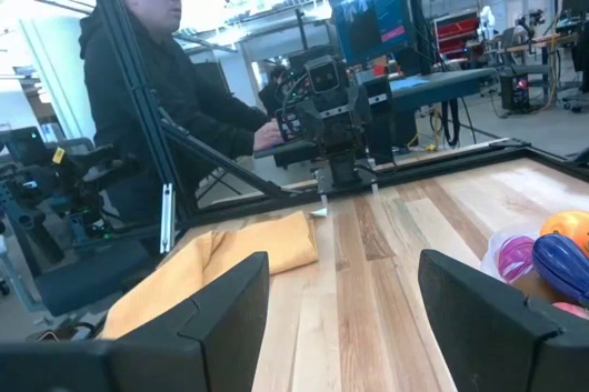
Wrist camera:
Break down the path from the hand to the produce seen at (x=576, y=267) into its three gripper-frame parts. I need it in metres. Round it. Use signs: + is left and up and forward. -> -0.18, -0.08, 0.13
